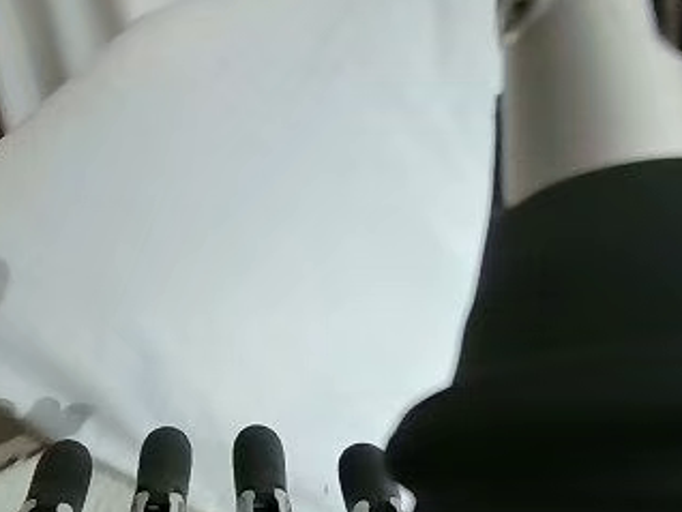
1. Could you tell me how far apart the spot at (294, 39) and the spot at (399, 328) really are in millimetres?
180 mm.
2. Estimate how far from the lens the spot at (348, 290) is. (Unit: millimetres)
344 mm.
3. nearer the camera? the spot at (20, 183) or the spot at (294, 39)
The spot at (20, 183).
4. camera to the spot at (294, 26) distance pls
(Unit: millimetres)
401 mm.
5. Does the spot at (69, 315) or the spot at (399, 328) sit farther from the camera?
The spot at (399, 328).
